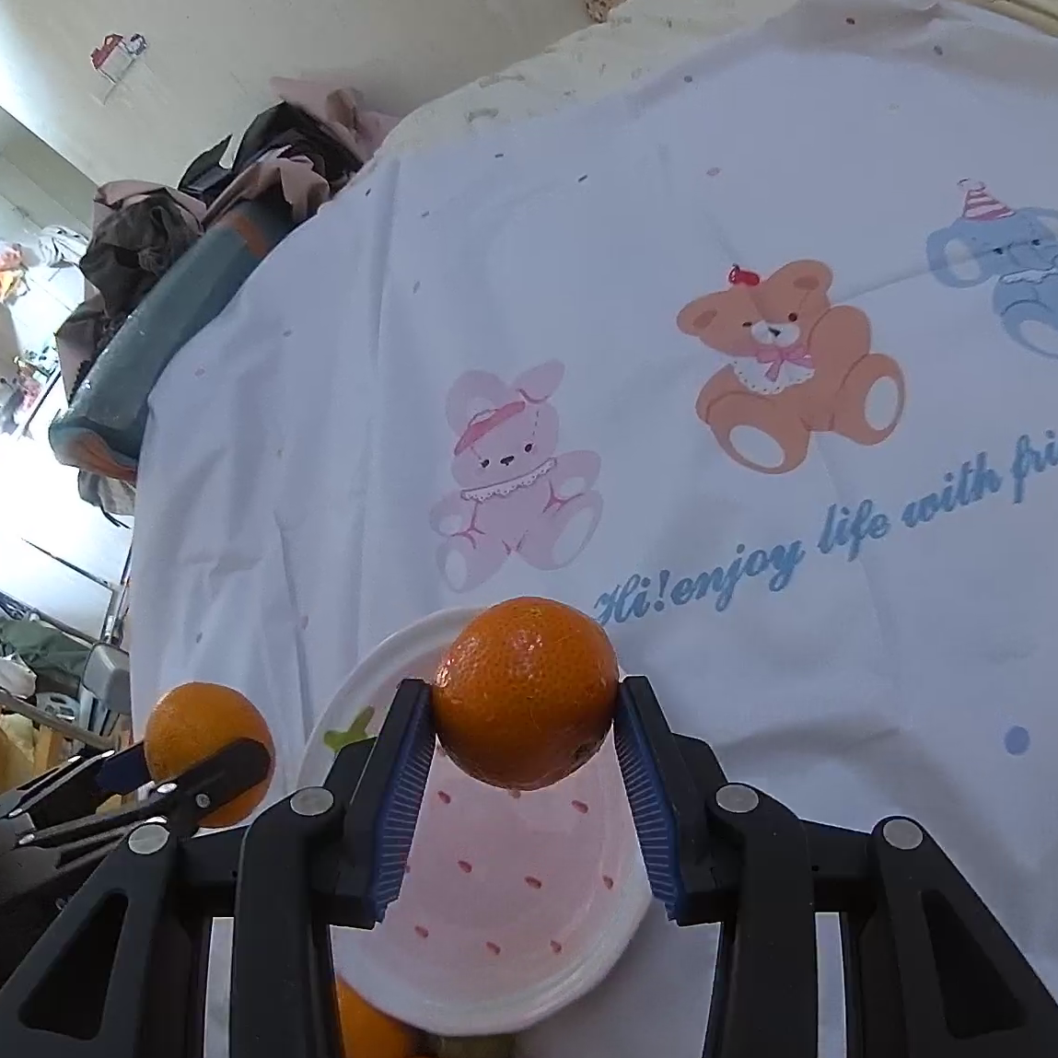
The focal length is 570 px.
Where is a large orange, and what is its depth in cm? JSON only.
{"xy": [529, 679], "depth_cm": 11.1}
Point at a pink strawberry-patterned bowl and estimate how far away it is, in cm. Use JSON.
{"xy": [524, 895], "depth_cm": 21.3}
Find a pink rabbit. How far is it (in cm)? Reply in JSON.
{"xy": [524, 496], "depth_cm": 31.3}
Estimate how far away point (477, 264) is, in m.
0.434
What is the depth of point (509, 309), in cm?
38.8
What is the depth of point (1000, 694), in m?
0.141
